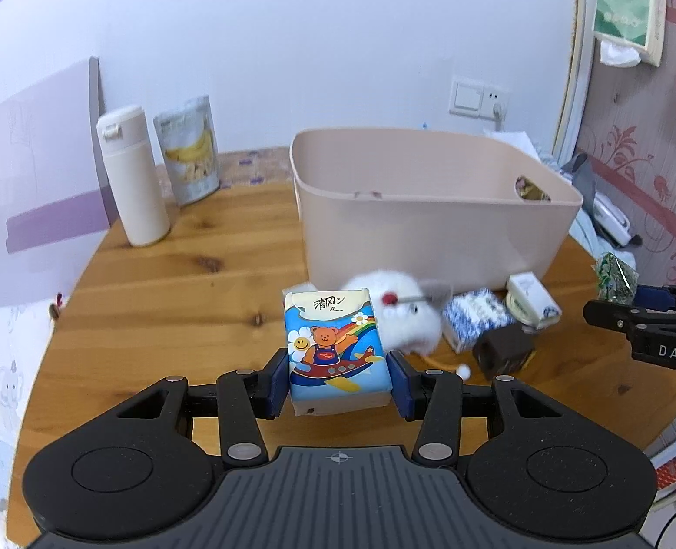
Prompt: Distance from the dark brown box at x=506, y=351 to the beige plastic bin at x=428, y=212 (inches)?
Response: 4.9 inches

Prompt: Distance from the small white box at x=532, y=294 to the herb bag at x=614, y=278 (inches)?
Response: 3.9 inches

Prompt: Distance from the white plush toy at x=406, y=312 to the cream bottle at x=132, y=178 (inches)?
Response: 13.3 inches

Prompt: Distance from the blue patterned box at x=476, y=316 to the wooden table at x=167, y=308 (inches)?
Response: 11.6 inches

